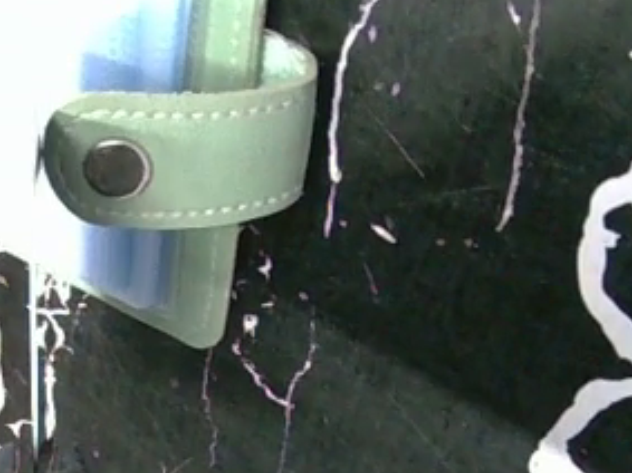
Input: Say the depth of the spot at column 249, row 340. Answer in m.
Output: 0.188 m.
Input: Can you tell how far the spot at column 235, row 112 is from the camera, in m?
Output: 0.144 m.
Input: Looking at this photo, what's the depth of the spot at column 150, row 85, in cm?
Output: 16.4 cm.
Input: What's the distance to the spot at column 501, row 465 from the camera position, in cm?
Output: 16.7 cm.
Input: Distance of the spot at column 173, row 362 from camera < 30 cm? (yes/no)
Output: Yes.
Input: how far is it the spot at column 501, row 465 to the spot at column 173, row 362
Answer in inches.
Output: 2.7 in.
